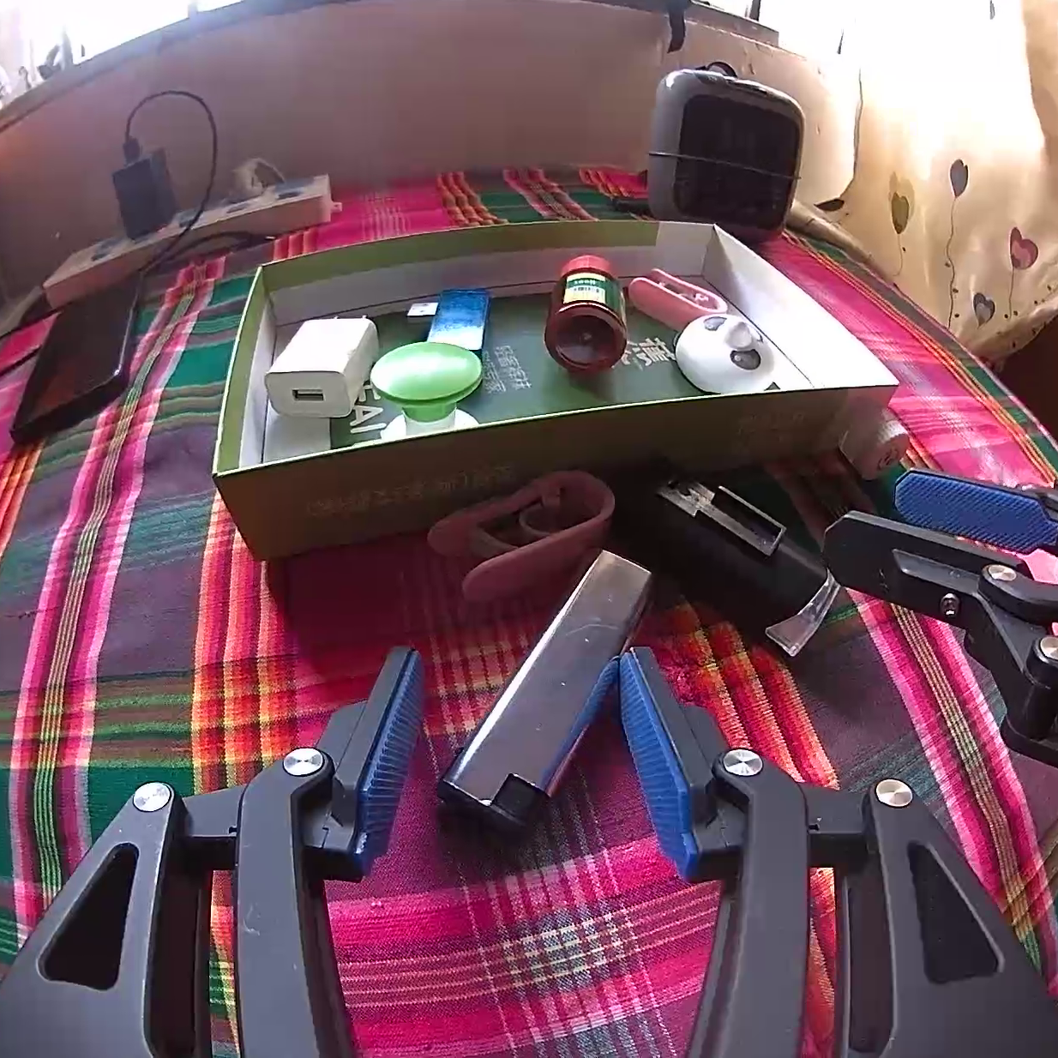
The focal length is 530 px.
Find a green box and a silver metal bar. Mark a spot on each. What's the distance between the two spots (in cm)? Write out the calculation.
Green box: pixel (483, 483), depth ~ 14.3 cm
Silver metal bar: pixel (549, 699), depth ~ 11.2 cm
Offset in the image plane ~ 5.2 cm
Depth offset = 14.3 - 11.2 = 3.1 cm
Distance = sqrt(offset in the image plane**2 + depth offset**2) = sqrt(5.2**2 + 3.1**2) = 6.1 cm
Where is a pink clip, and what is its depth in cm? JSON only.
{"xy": [527, 532], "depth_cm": 14.2}
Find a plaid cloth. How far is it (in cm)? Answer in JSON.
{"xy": [89, 629], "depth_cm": 12.5}
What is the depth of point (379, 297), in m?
0.232
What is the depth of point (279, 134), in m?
0.345
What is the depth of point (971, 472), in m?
0.191
